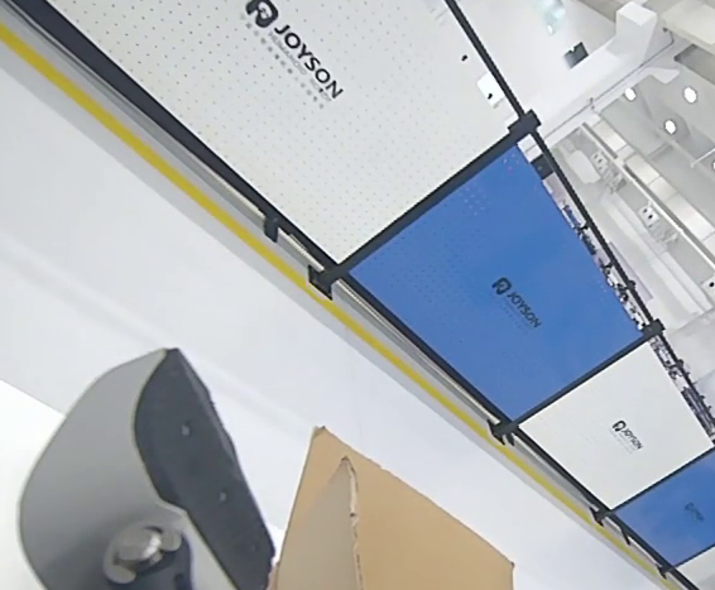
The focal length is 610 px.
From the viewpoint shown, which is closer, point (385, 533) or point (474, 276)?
point (385, 533)

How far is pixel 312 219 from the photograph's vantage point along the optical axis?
108.26 inches

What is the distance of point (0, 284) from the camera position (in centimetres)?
151.0

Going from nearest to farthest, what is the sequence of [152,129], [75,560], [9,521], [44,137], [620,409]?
[75,560], [9,521], [44,137], [152,129], [620,409]

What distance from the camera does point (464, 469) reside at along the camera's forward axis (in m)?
2.79

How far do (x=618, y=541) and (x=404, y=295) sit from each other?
264.7 cm

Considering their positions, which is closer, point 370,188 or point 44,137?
point 44,137

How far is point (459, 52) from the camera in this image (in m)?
2.37

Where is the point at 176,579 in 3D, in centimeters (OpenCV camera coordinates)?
(-2.3, 3.6, 7.8)

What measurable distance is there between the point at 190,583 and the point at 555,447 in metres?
3.79

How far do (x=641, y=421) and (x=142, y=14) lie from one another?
319.4 centimetres

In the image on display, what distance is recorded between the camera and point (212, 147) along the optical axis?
2.57m

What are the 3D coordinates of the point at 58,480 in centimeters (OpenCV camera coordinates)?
(-4.1, 2.6, 8.9)

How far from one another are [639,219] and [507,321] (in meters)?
3.76

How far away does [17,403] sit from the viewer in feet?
1.82

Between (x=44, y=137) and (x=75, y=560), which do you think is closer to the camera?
(x=75, y=560)

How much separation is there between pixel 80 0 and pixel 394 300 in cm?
162.0

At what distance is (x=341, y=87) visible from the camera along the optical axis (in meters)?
2.44

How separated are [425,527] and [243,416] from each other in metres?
1.37

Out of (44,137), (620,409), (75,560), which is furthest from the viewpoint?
(620,409)

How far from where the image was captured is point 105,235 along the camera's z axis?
6.322ft

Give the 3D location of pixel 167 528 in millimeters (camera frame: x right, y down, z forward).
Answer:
(-25, 31, 83)

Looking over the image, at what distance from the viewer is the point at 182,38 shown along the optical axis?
236.2 cm
